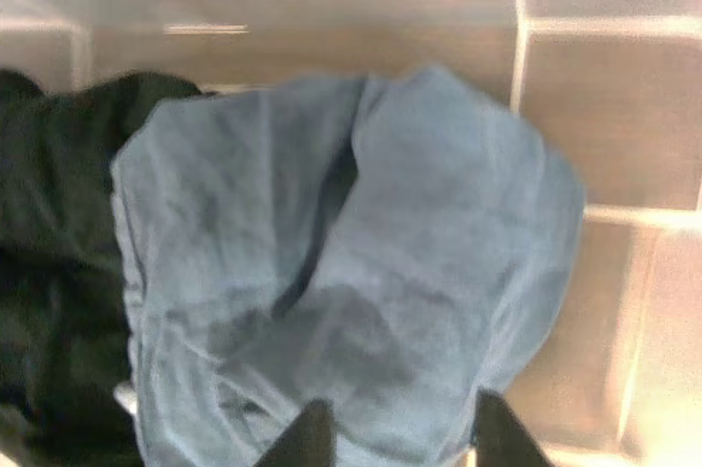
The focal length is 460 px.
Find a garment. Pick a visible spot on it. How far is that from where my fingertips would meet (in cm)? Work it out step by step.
Where the fingertips would meet: pixel (384, 423), depth: about 9.5 cm
Garment: pixel (350, 207), depth: about 14.7 cm
Forward = object depth - fingertip depth = 14.7 - 9.5 = 5.2 cm
Right of the fingertips: about -1.1 cm
Down from the fingertips: about -4.9 cm
Total distance = sqrt(forward^2 + right^2 + down^2) = sqrt(5.2^2 + (-1.1)^2 + (-4.9)^2) = 7.2 cm
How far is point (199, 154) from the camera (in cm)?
16.1
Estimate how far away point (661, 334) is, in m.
0.186
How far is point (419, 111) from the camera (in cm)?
14.4
